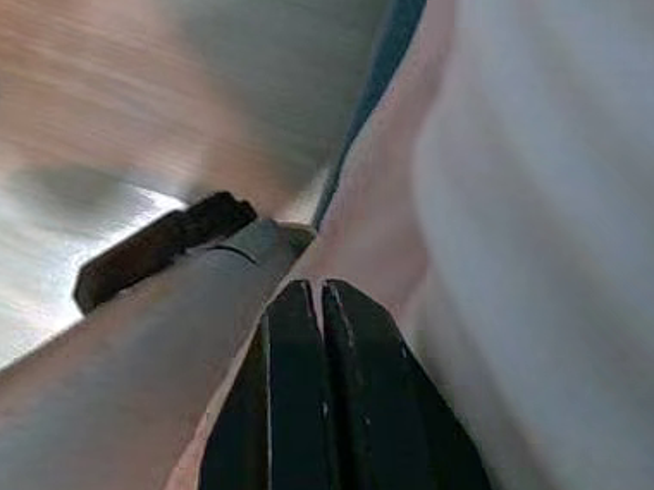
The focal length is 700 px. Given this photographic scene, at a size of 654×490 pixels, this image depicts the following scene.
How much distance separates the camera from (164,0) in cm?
52.5

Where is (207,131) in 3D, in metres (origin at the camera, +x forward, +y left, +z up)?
(0.549, 0.096, 0.091)

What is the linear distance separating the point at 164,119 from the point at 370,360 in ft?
1.627

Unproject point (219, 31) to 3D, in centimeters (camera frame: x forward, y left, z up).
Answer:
(52.9, 8.4, 16.6)

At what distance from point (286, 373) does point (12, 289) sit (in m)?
0.560

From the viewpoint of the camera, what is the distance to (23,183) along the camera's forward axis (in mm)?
554

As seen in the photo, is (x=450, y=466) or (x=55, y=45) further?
(x=55, y=45)

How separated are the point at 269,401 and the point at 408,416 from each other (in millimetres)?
15

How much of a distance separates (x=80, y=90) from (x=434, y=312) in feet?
1.687

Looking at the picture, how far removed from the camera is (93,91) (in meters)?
0.541

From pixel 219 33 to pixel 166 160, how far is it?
11.0cm

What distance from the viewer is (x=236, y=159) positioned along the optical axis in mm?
555

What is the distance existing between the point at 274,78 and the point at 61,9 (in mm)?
178

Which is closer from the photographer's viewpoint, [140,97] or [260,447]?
[260,447]

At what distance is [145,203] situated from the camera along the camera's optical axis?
561mm

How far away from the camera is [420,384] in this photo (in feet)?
0.276

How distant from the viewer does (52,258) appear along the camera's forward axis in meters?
0.570

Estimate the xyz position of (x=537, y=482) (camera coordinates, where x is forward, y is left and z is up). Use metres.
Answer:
(0.080, -0.023, -0.026)

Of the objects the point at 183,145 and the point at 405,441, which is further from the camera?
the point at 183,145

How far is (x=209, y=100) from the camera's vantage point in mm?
543

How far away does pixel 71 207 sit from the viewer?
55.9 cm
